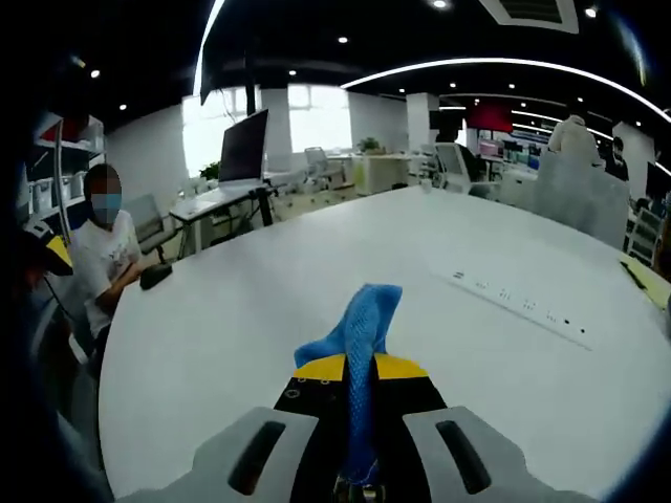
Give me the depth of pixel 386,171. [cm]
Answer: The camera is 354 centimeters from pixel 386,171.
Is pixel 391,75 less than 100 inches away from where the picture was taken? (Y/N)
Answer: N.
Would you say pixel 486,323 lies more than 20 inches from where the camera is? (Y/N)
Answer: N.
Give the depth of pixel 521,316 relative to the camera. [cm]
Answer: Around 23 centimeters.
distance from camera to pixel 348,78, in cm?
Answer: That's 391 centimeters.
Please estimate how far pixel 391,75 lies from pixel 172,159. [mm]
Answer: roughly 4945 millimeters
